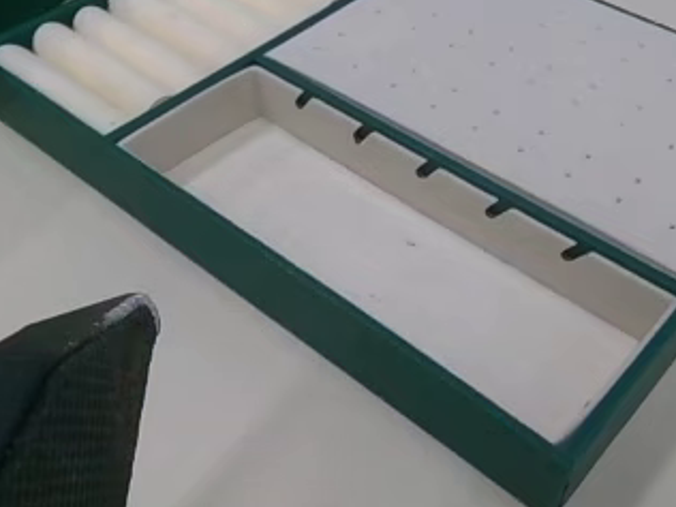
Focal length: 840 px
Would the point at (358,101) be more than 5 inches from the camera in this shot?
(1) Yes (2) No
(1)
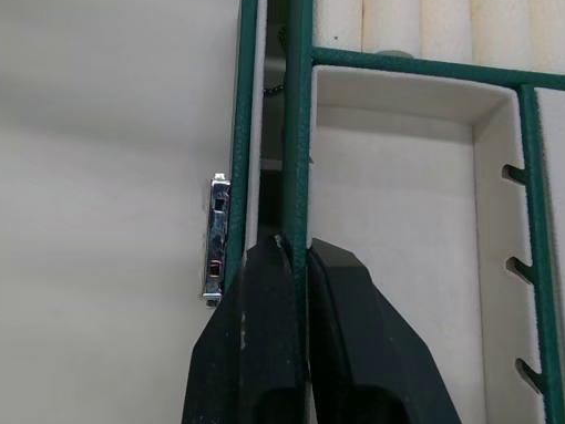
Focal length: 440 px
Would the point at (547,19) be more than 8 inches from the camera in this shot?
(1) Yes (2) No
(2)
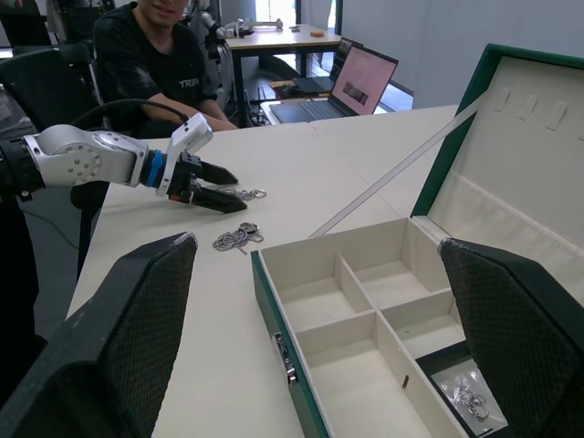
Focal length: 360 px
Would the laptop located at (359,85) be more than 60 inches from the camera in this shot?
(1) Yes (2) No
(2)
